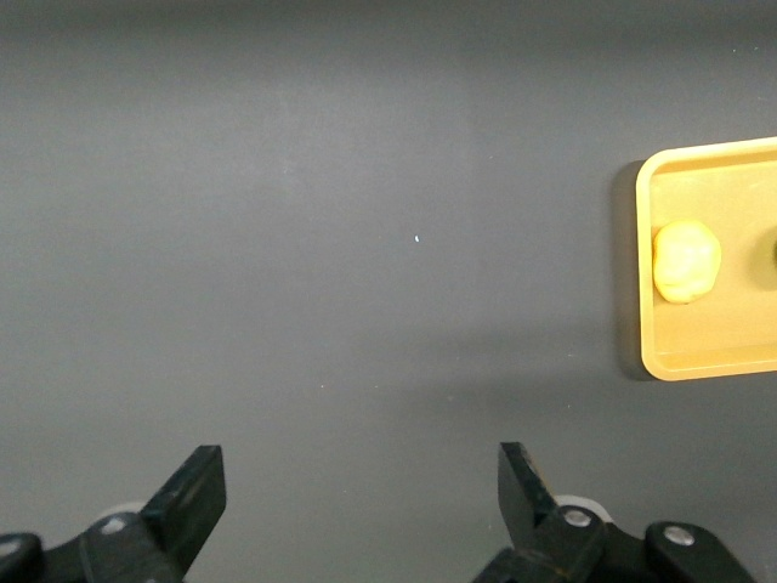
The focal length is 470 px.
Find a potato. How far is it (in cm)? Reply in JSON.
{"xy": [685, 260], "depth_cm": 50.5}
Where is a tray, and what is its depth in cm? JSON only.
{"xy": [716, 358], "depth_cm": 55.4}
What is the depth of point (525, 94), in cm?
52.7
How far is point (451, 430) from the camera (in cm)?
59.1
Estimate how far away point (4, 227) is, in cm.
56.4
